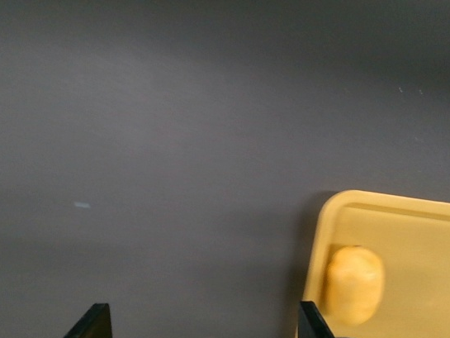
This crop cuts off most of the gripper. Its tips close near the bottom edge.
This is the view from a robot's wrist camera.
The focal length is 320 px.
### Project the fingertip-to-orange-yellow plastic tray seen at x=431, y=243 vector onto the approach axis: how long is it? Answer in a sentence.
For the fingertips to be even with the orange-yellow plastic tray, the arm must advance 21.6 centimeters.

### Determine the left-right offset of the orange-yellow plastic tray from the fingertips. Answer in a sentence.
Compared with the fingertips, the orange-yellow plastic tray sits off to the side by 25.6 centimeters right.

